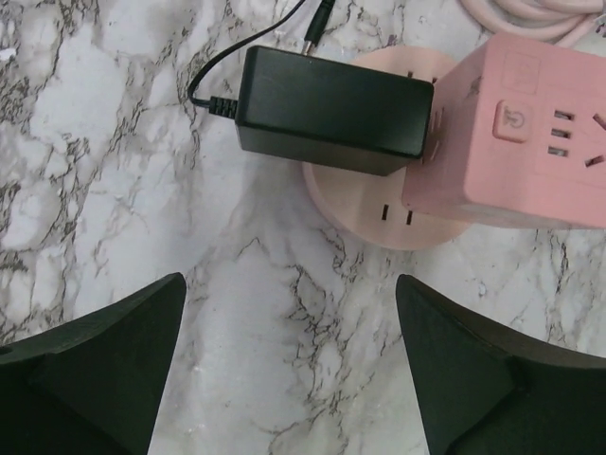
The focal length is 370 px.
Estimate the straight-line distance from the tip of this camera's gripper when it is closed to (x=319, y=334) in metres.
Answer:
0.074

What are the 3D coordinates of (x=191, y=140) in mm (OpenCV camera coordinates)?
(-62, -49, 200)

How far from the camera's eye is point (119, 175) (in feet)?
0.645

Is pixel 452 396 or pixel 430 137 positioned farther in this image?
pixel 430 137

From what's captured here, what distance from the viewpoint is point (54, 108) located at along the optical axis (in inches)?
7.57

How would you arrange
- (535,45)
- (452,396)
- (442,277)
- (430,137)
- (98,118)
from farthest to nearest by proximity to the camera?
(442,277)
(98,118)
(430,137)
(535,45)
(452,396)

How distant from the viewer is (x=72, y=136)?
0.194 metres

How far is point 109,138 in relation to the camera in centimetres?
19.6

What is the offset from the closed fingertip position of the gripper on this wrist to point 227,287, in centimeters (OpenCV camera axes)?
(-3.6, 1.2, 5.5)

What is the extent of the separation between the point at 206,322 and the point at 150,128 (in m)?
0.109

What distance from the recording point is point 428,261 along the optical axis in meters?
0.215

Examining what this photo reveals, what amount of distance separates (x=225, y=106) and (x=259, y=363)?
0.137 metres

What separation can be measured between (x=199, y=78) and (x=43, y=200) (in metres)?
0.106

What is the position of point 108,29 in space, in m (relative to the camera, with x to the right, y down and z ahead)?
(-0.104, -0.107, 0.194)

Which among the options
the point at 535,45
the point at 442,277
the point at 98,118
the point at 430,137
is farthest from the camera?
the point at 442,277

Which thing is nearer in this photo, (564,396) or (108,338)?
(564,396)

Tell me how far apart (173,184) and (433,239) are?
13.9 centimetres

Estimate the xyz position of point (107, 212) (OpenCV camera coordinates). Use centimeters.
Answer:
(-10.6, -1.0, 19.7)

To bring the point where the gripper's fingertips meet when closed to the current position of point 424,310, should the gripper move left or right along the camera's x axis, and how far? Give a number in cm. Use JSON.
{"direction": "right", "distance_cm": 4.2}

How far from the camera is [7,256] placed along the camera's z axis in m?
0.193

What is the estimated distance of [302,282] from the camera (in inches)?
8.20

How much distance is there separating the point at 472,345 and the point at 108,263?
0.607ft

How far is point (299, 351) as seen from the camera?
0.209m

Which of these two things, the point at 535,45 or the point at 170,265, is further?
the point at 170,265

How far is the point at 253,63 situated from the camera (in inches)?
5.16

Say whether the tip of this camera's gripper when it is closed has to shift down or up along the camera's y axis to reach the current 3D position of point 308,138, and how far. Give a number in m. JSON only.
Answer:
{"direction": "up", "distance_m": 0.053}

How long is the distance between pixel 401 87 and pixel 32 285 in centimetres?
20.6
